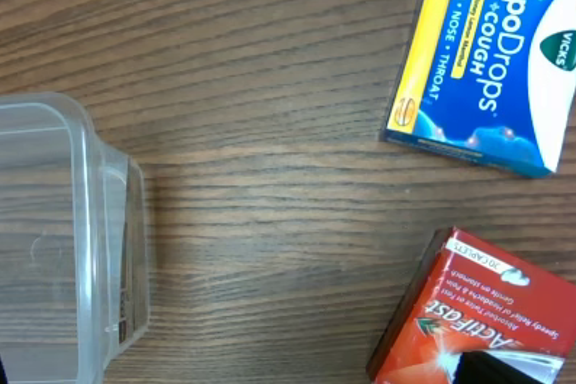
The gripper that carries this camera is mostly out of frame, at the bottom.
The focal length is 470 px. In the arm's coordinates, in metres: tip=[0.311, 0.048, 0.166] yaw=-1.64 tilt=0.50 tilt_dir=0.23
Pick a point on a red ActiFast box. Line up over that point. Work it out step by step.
Red ActiFast box: pixel (480, 331)
Going straight down, the gripper lands at: (272, 282)
Offset right in the picture ≈ 0.100 m
Offset up in the picture ≈ -0.016 m
Picture right, in the arm's axes = (cos(yaw), sin(yaw)) = (cos(-1.64), sin(-1.64)) = (-0.069, -0.998)
Picture up, in the arm's axes = (-sin(yaw), cos(yaw)) = (0.998, -0.069)
Move = offset right · picture right + offset up · picture up = 0.100 · (-0.069, -0.998) + (-0.016) · (0.998, -0.069) = (-0.023, -0.099) m
Goal = tip + move = (0.311, 0.048) + (-0.023, -0.099) = (0.288, -0.051) m
Length of the move = √((-0.023)² + (-0.099)²) = 0.102 m
Lined up already (within 0.02 m)? 0.102 ≥ 0.02, so no
